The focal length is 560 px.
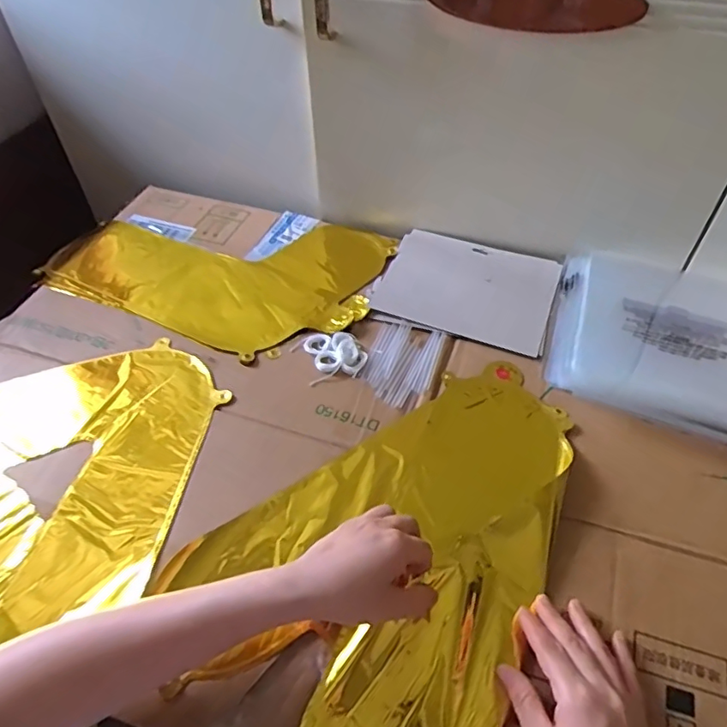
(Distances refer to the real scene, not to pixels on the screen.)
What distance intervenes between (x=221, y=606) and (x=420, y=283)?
42.6 centimetres

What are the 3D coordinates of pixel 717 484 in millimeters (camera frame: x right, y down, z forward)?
(314, 108, 494)

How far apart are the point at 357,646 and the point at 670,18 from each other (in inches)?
22.72

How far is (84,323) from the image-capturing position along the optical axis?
2.129ft

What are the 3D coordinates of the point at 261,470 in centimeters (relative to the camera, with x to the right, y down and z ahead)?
(-9.3, 9.8, 51.7)

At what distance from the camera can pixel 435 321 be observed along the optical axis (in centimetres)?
62.8

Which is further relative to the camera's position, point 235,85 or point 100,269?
point 235,85

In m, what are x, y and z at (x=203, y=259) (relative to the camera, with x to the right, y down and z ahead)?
(-0.197, -0.128, 0.701)

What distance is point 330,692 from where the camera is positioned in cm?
39.9

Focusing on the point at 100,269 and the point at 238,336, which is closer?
the point at 238,336

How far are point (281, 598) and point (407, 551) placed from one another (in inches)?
3.63

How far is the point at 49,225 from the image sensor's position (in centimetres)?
126.8

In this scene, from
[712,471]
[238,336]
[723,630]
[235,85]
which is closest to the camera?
[723,630]

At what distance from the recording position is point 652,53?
587 millimetres

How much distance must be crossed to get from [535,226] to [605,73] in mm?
192

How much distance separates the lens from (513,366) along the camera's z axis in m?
0.59

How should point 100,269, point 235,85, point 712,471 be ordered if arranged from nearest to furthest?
1. point 712,471
2. point 100,269
3. point 235,85

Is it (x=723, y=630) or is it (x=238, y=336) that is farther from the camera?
(x=238, y=336)

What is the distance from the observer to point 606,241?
0.70 metres

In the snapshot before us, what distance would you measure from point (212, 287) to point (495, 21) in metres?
0.41

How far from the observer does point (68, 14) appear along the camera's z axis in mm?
797

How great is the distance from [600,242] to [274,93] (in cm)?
67.6

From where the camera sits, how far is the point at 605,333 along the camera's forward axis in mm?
598
